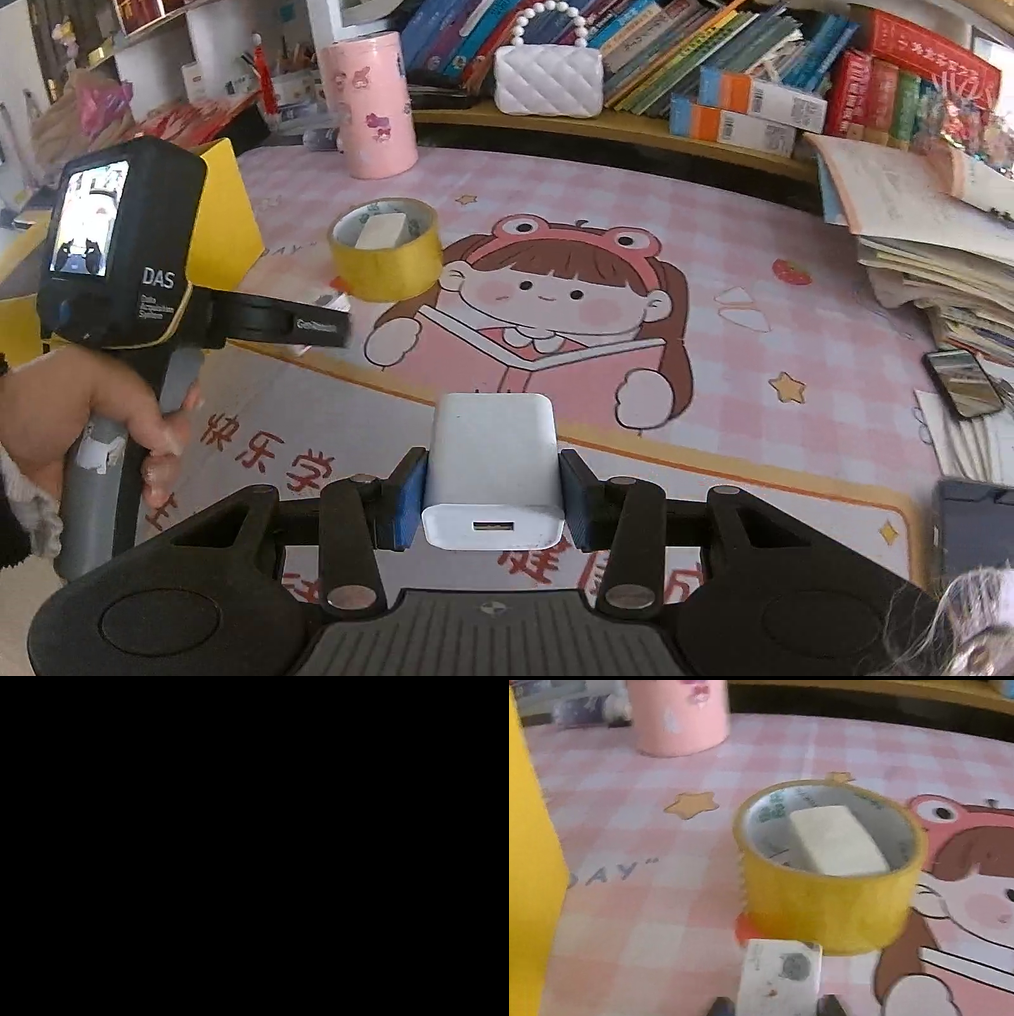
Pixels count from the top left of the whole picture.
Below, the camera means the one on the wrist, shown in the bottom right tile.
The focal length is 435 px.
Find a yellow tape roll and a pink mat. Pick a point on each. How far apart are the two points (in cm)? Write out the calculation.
Yellow tape roll: pixel (828, 880), depth ≈ 17.0 cm
Pink mat: pixel (982, 776), depth ≈ 32.3 cm
Gap across the image ≈ 17.8 cm
Depth gap = 32.3 − 17.0 = 15.3 cm
Total distance = √(gap across the image² + depth gap²) = √(17.8² + 15.3²) = 23.5 cm
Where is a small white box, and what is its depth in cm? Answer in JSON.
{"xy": [777, 1005], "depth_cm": 15.0}
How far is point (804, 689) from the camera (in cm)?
42.1
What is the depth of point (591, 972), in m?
0.186
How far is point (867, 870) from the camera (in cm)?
17.5
